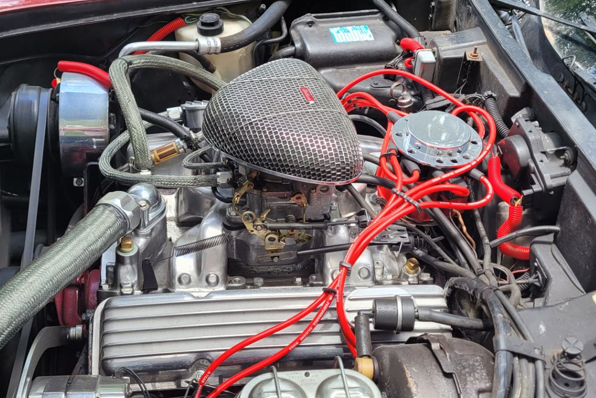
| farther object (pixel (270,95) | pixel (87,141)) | Pixel (87,141). |
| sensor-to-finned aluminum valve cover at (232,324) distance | 40.7 inches. |
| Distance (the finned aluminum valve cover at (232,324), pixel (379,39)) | 25.1 inches. |
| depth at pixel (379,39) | 56.9 inches. |
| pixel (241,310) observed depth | 41.1 inches. |
